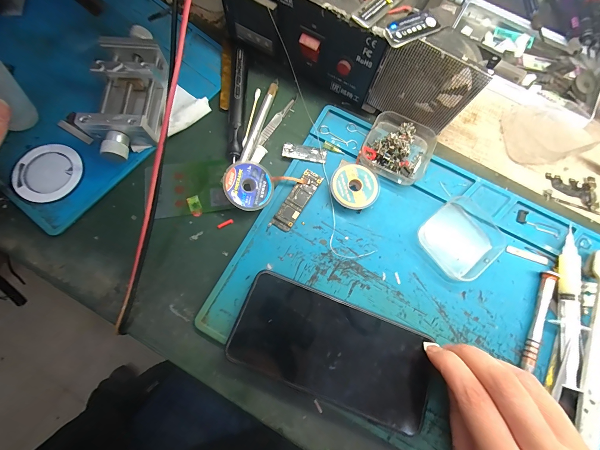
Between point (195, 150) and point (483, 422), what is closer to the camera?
point (483, 422)

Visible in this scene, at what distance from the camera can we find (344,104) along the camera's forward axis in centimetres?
29.4

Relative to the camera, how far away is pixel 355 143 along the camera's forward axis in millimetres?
279

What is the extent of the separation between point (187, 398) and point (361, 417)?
0.306 meters

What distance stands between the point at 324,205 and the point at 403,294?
0.351ft

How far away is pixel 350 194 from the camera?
0.252m

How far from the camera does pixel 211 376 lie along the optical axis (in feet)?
0.715

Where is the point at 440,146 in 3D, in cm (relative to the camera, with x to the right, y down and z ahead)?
(14.7, -8.2, 28.6)

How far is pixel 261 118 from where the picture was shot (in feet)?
0.898

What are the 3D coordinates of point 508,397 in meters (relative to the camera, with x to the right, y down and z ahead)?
(0.127, 0.105, 0.167)

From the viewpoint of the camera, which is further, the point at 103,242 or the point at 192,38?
the point at 192,38

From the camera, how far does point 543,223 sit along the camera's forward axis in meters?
0.264

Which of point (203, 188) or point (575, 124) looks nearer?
point (203, 188)

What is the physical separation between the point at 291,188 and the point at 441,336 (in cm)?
18.5

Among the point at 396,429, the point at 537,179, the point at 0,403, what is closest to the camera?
the point at 396,429

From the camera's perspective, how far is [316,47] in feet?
0.790

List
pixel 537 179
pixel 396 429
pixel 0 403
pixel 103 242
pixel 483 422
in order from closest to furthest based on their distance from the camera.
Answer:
pixel 483 422
pixel 396 429
pixel 103 242
pixel 537 179
pixel 0 403

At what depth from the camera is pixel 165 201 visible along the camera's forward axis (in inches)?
10.09

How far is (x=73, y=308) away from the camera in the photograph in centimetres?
85.6

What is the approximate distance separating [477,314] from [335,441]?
158 mm

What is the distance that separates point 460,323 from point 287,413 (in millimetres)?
163

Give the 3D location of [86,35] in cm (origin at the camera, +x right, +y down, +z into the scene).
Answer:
(-22.1, -19.6, 28.4)
